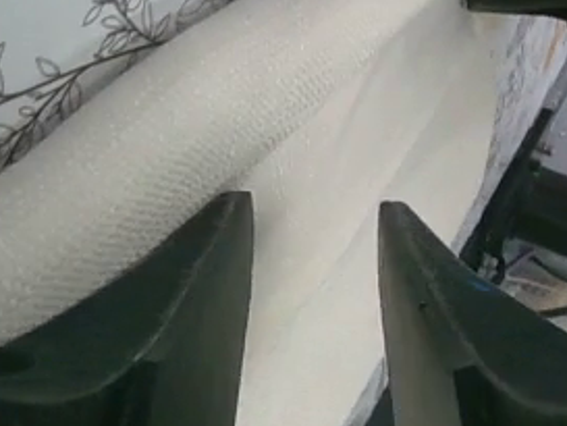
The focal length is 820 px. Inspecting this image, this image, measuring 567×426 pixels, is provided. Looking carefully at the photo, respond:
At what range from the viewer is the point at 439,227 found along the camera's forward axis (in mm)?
287

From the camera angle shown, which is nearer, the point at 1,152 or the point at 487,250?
the point at 1,152

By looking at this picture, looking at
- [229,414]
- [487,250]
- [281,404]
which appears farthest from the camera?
[487,250]

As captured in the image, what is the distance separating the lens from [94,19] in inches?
3.99

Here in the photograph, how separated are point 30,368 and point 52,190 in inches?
1.20

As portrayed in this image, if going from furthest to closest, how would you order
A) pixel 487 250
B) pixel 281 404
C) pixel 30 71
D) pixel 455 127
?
pixel 487 250, pixel 455 127, pixel 281 404, pixel 30 71

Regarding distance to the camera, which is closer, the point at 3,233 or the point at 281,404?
the point at 3,233

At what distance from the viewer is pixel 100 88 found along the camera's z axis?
108mm

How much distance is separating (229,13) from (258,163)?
1.24 inches

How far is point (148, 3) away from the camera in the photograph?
110mm

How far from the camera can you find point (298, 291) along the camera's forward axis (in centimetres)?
18.8

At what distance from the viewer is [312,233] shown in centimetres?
18.2

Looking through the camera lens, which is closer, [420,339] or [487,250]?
[420,339]

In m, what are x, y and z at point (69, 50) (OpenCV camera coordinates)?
(-0.026, -0.020, 0.099)

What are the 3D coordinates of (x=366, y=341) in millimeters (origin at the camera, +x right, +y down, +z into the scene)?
(26, 39, 257)

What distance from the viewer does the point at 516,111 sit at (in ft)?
1.67

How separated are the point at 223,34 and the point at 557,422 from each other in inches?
3.44

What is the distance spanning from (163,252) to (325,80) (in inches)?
1.79

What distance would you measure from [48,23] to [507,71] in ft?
1.19

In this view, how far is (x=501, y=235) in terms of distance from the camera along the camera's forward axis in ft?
1.96

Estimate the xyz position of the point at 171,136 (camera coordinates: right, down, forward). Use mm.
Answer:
(-15, -11, 113)

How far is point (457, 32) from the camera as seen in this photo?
0.797 ft

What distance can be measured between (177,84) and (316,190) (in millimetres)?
68
